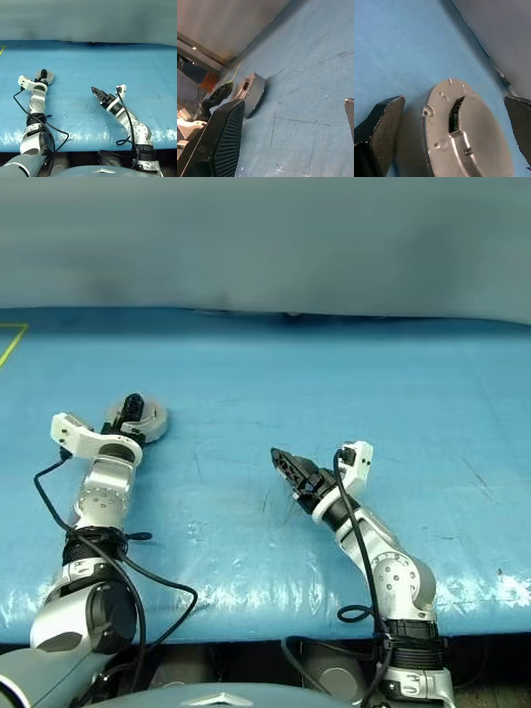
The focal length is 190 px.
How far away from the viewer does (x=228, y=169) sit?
0.075 m

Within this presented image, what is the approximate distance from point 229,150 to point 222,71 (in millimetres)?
1022

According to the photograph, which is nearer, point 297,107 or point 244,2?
point 297,107

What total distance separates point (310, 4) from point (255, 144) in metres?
0.334

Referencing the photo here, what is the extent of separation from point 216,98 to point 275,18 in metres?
0.369

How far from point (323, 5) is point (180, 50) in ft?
2.927

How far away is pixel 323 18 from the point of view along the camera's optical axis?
0.324 meters

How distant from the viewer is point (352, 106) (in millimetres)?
92

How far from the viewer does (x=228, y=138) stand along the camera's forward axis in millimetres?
75

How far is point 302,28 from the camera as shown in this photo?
1.281ft

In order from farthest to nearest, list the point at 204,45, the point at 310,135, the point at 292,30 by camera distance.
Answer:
the point at 204,45, the point at 292,30, the point at 310,135

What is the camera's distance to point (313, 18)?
0.364 m

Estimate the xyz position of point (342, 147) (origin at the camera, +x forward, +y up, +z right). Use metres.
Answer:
(0.160, -0.051, 0.068)

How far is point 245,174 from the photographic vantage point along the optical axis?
273 mm

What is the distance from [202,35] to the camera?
886mm

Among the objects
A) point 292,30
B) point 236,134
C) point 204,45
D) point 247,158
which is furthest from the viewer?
point 204,45

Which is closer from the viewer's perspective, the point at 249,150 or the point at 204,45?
the point at 249,150

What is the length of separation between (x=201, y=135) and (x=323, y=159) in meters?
0.136

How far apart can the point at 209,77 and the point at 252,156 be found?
2.750ft

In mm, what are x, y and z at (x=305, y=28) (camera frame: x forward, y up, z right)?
(373, 124, 82)

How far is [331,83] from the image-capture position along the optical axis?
8.50 inches

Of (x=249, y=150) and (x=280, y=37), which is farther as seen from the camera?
(x=280, y=37)

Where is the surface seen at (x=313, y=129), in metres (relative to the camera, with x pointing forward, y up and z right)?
(0.202, -0.045, 0.053)
